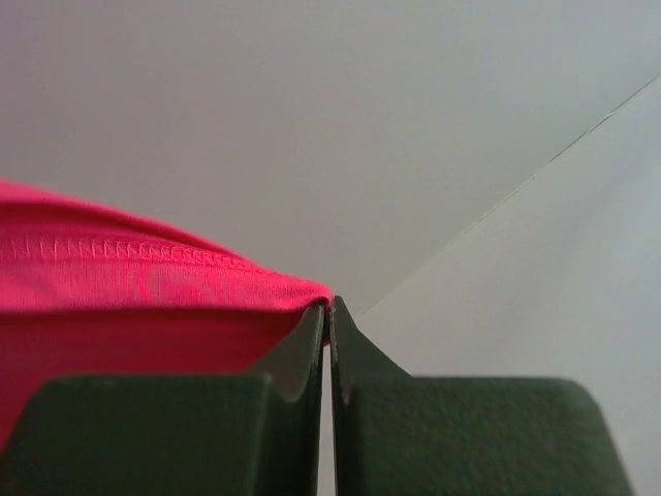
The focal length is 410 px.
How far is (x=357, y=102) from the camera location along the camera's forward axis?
0.341 metres

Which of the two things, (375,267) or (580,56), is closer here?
(580,56)

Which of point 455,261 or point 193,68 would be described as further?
point 455,261

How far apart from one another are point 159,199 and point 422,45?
262 millimetres

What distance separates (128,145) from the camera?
0.335 metres

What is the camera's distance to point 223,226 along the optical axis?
0.394m

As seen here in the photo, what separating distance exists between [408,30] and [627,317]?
0.917 ft

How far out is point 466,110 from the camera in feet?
1.181

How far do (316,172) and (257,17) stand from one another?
0.133 meters

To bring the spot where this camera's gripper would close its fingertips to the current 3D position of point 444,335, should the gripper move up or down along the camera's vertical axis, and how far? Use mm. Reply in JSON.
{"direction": "down", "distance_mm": 63}

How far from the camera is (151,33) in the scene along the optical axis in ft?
0.944

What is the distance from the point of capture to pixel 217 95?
0.321m

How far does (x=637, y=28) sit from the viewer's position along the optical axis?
13.56 inches

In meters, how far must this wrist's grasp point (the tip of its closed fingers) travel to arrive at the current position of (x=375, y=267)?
0.303

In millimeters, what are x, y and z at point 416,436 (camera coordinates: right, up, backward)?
(7, -14, -31)

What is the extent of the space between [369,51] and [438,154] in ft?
0.379

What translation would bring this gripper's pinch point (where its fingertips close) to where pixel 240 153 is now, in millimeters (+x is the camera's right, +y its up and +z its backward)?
(-78, 105, -204)

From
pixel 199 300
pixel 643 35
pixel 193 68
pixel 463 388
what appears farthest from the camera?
pixel 643 35

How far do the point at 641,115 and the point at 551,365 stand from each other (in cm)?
24.7

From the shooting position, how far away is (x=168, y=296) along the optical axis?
0.434ft

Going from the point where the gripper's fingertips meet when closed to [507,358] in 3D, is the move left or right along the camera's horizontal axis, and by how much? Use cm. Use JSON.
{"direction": "right", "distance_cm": 15.7}

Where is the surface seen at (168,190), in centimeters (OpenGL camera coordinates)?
(-14.6, 5.6, -36.4)

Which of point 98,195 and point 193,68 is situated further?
point 98,195

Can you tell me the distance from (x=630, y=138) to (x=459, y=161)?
154 millimetres

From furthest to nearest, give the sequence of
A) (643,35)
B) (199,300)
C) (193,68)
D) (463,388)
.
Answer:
(643,35)
(193,68)
(199,300)
(463,388)

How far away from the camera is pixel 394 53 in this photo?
0.322 metres

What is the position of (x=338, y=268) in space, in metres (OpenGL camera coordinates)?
(0.008, -0.017, -0.442)
